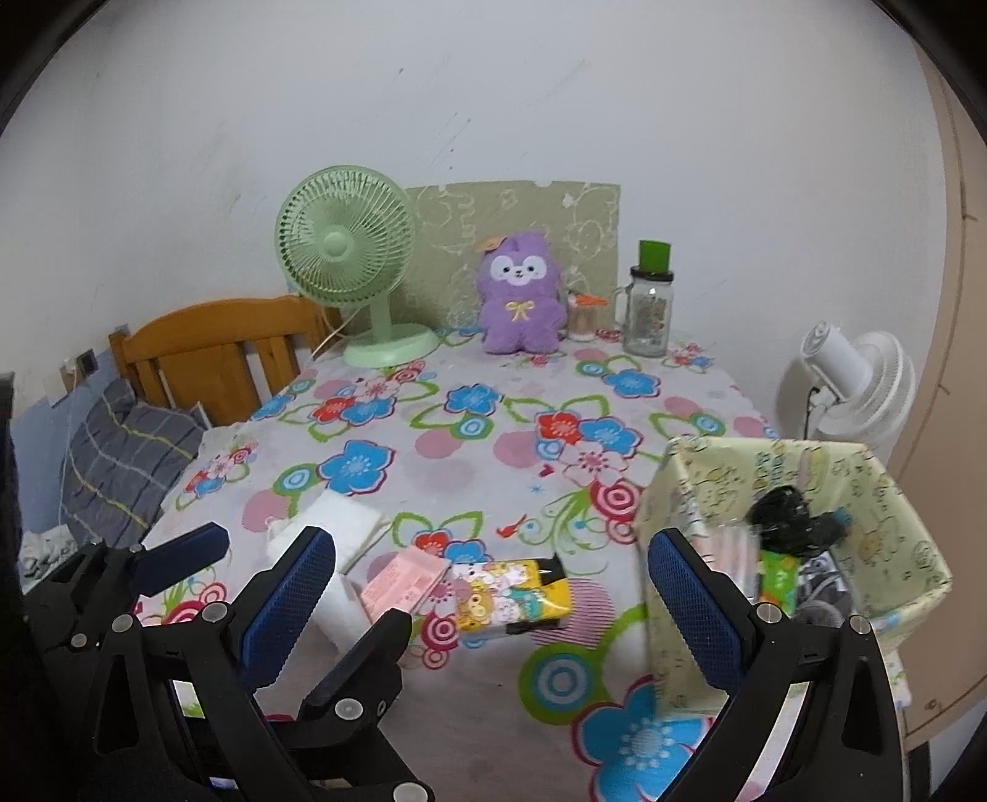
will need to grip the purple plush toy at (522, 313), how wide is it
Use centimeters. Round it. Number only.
13
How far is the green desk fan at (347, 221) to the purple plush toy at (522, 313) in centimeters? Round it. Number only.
29
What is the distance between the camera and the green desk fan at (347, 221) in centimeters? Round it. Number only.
43
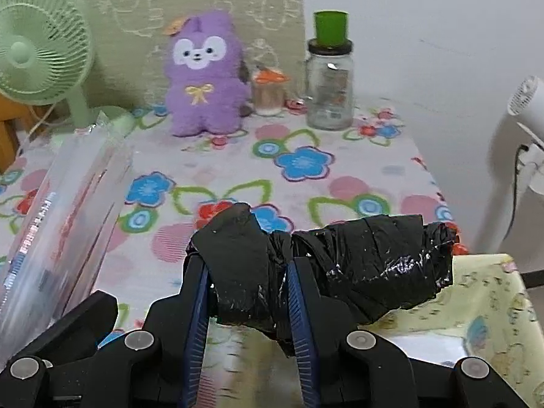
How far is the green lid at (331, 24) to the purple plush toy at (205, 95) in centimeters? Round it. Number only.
23
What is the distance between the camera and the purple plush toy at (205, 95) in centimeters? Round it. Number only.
59
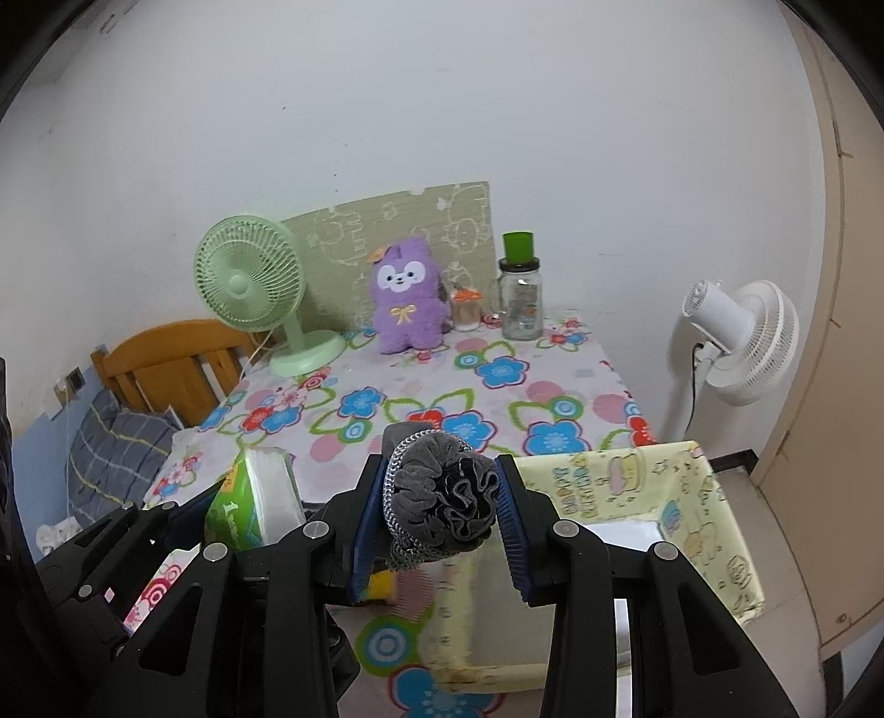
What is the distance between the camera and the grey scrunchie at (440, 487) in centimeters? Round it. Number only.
10
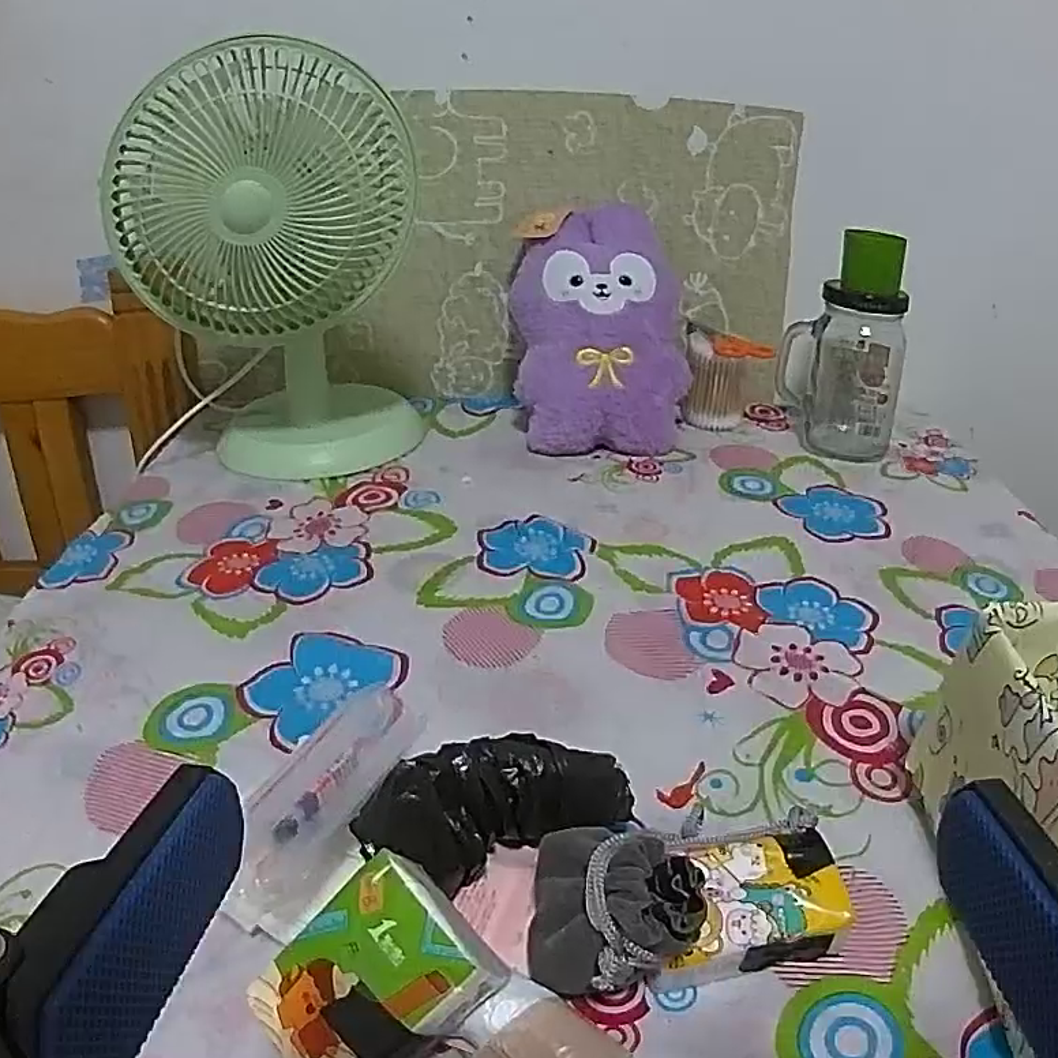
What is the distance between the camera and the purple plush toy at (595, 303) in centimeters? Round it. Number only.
64
